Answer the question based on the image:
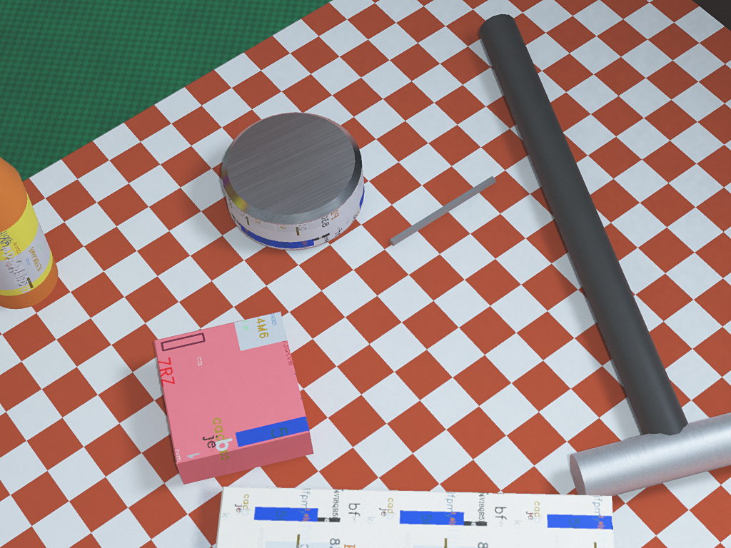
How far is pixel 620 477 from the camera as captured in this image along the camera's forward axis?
772mm

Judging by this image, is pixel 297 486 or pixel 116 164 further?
pixel 116 164

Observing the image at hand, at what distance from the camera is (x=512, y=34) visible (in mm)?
944

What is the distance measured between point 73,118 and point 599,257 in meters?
1.417

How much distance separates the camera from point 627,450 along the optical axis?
2.547 feet

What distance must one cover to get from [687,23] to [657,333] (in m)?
0.243

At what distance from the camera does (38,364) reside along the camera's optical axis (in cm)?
85.6

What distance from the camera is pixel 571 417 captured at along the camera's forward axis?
32.22 inches

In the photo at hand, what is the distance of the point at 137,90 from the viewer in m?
2.154

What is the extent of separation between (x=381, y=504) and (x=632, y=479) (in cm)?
23.4

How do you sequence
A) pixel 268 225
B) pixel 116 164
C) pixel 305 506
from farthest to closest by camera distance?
pixel 116 164 > pixel 268 225 > pixel 305 506

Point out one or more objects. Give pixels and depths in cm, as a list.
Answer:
- can (293, 180): 87.6 cm

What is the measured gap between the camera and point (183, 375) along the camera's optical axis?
2.674 ft

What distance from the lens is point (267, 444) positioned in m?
0.792

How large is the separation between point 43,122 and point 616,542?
1523 mm

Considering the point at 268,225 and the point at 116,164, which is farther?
the point at 116,164

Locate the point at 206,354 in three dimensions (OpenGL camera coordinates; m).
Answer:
(-0.089, -0.045, -0.822)

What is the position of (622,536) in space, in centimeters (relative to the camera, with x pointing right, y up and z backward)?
(13.6, -13.9, -77.8)
